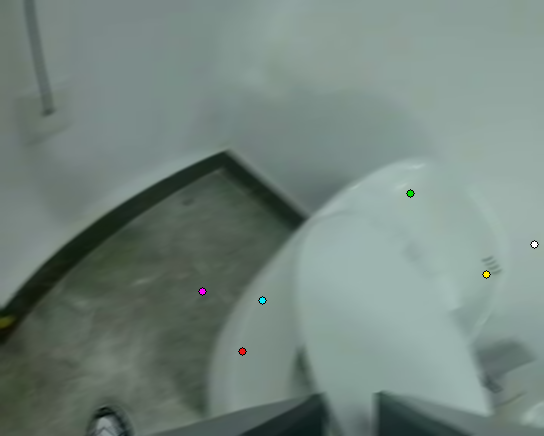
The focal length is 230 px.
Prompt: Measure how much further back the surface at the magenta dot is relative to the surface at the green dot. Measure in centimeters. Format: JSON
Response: {"answer_cm": 27}

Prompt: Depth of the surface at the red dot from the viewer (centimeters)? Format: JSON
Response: {"answer_cm": 21}

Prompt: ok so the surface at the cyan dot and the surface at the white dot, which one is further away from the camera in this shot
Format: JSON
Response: {"answer": "surface at the white dot"}

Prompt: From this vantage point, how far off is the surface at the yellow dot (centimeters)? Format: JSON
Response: {"answer_cm": 33}

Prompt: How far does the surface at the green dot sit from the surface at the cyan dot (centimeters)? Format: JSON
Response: {"answer_cm": 33}

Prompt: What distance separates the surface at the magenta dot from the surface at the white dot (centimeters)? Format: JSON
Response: {"answer_cm": 105}

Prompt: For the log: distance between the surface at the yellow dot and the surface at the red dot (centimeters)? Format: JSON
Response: {"answer_cm": 48}

